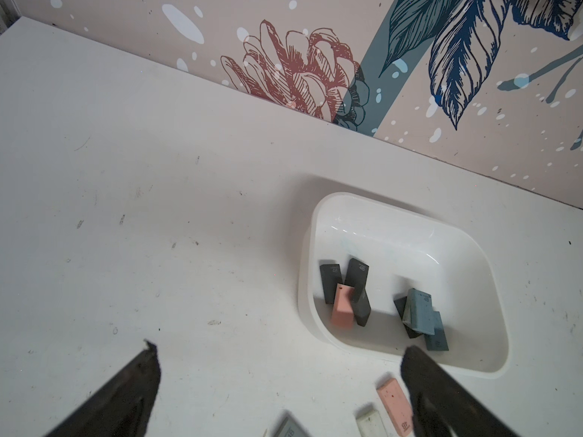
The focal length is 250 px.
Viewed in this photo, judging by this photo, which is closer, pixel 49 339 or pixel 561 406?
pixel 49 339

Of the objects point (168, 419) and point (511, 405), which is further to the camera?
point (511, 405)

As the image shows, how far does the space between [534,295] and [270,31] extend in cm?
57.6

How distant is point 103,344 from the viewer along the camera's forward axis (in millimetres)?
227

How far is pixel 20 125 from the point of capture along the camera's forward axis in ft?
0.919

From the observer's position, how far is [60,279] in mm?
235

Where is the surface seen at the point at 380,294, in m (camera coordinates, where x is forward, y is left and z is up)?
(0.340, -0.116, -0.094)

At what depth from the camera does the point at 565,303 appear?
0.448 meters

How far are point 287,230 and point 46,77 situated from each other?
37.3 cm

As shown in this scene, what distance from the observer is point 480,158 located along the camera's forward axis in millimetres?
546

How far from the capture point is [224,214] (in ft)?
1.042

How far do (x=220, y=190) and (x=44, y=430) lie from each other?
0.260 metres

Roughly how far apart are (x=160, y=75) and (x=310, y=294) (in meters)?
0.378

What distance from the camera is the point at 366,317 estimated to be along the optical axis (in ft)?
1.007

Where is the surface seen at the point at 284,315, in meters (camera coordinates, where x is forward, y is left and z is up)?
(0.291, 0.009, -0.104)

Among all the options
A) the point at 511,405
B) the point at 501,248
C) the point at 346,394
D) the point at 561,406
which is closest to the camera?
the point at 346,394

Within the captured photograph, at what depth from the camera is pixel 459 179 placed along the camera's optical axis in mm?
501

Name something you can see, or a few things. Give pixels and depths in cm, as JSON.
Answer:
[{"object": "storage box", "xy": [387, 237], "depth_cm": 36.8}]
